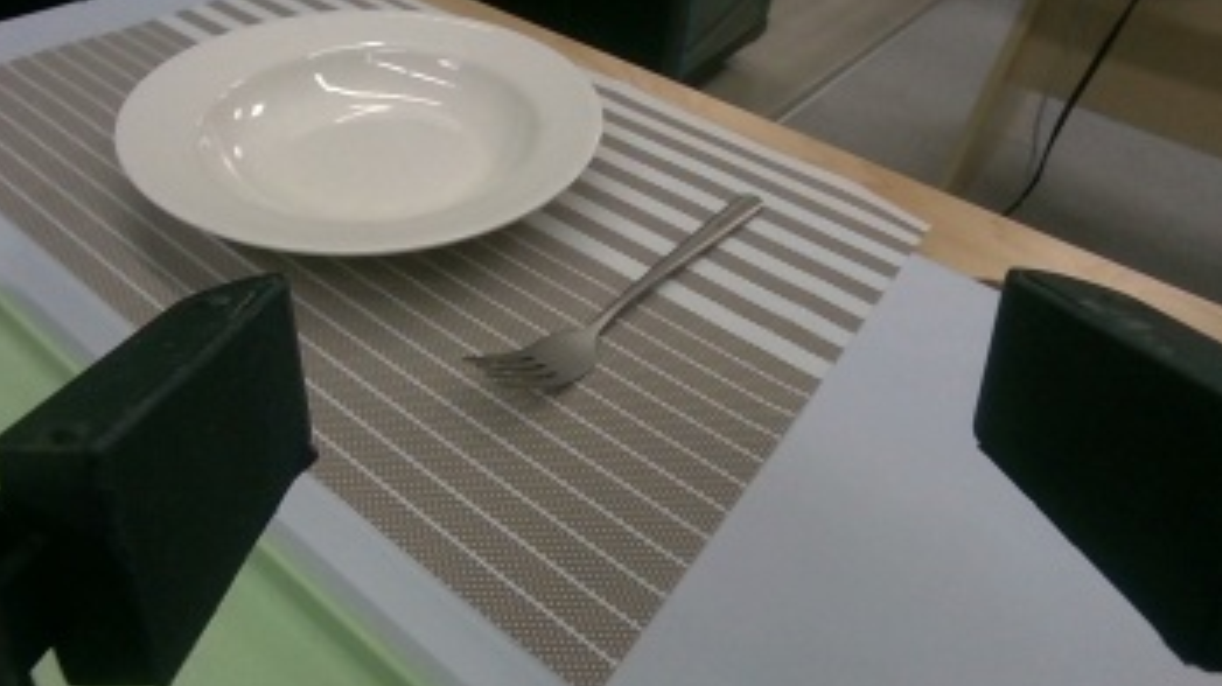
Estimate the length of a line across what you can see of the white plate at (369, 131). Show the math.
Actual span ~ 20.5 cm
Opposite edges: (117, 133), (600, 133)
Span in the image = 600 - 117 = 483 px
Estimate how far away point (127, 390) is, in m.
0.061
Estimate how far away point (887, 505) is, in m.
0.259
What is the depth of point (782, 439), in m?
0.275
